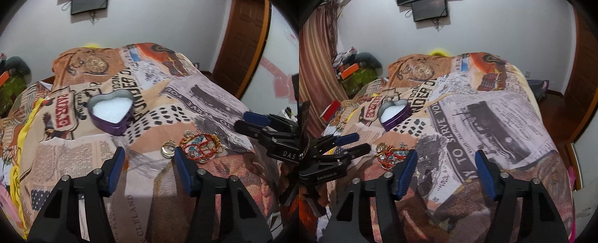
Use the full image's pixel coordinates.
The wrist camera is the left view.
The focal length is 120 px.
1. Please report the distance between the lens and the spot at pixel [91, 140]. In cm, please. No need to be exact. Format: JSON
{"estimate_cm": 19}
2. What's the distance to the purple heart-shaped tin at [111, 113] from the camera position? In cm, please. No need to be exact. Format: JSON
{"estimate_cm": 21}
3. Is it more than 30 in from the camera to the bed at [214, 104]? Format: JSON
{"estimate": false}
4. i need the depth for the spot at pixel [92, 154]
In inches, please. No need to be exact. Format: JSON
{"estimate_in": 7}
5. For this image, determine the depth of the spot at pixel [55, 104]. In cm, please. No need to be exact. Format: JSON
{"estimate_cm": 22}
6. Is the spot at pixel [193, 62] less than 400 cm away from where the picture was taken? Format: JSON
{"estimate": true}
